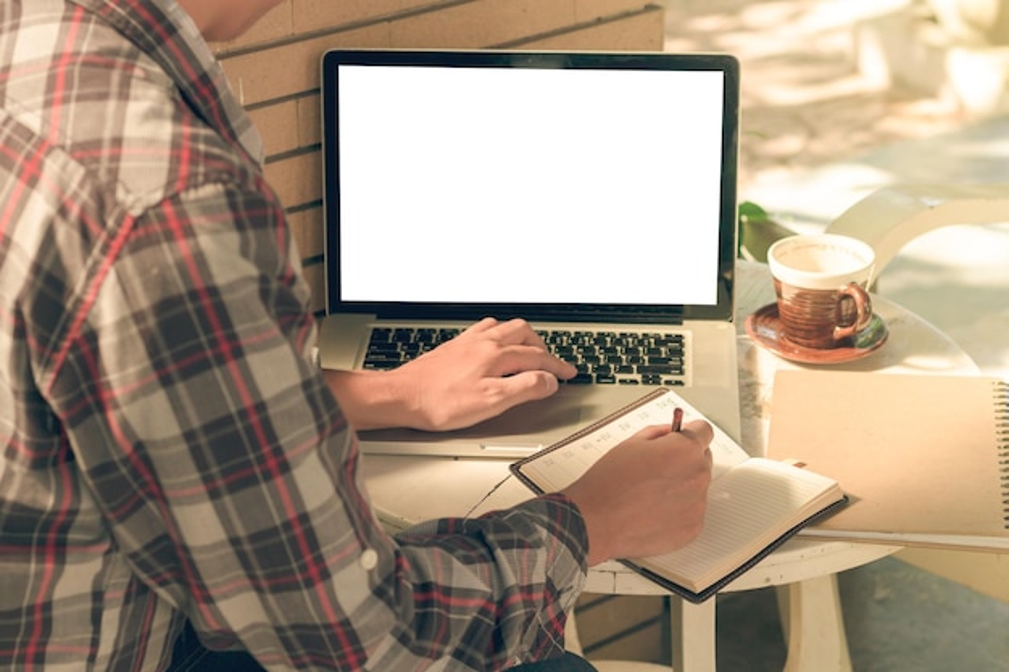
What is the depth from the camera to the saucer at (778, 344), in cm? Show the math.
Opposite edges: (745, 329), (885, 343)
Actual span parallel to the image plane ~ 12.3 cm
Span in the image = sqrt((885 - 745)**2 + (343 - 329)**2) = 141 px
Focal length ~ 2390 px
Depth = focal length * actual span / span in the image = 2390 * 12.3 / 141 = 208.5 cm
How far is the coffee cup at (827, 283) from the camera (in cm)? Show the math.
Opposite edges: (822, 233), (822, 348)
Actual span parallel to the image plane ~ 10.0 cm
Span in the image = 348 - 233 = 115 px
Depth = focal length * actual span / span in the image = 2390 * 10.0 / 115 = 207.8 cm
